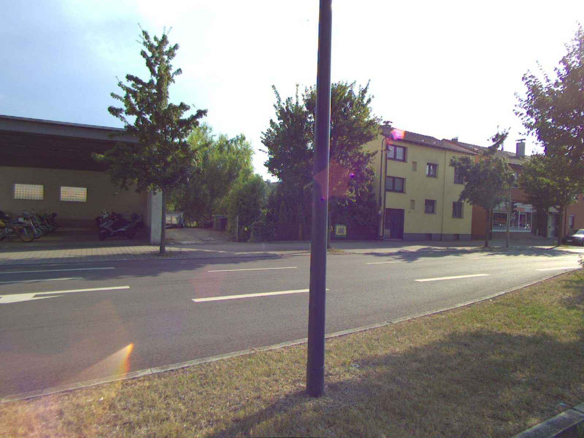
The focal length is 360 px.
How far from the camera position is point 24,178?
30488 millimetres

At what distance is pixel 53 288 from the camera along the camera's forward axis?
7165 mm

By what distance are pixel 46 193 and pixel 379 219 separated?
92.7 ft

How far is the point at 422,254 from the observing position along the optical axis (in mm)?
16178

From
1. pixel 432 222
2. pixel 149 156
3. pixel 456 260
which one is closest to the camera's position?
pixel 149 156

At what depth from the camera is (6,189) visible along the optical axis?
29983mm

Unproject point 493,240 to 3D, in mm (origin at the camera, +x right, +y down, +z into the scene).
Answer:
(16068, 1649, 28741)

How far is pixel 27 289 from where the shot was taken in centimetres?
676

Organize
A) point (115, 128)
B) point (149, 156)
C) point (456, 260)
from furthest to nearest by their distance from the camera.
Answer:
point (115, 128), point (456, 260), point (149, 156)

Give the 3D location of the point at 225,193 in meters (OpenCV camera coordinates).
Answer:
(-5.38, -1.99, 28.82)

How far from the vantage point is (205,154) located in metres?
28.6

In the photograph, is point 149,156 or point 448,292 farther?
point 149,156

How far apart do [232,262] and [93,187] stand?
26808mm

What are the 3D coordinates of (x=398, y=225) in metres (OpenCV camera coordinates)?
(7.93, 0.50, 26.90)

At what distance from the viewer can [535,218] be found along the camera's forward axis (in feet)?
126

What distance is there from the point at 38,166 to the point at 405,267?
107 feet

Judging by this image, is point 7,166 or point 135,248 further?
point 7,166

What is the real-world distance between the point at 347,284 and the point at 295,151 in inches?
368

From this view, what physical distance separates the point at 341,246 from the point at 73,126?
13726 mm

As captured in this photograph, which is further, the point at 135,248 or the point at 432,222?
the point at 432,222

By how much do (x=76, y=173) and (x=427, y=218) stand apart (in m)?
30.4

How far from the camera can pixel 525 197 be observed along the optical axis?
99.3ft

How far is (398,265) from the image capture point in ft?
39.3
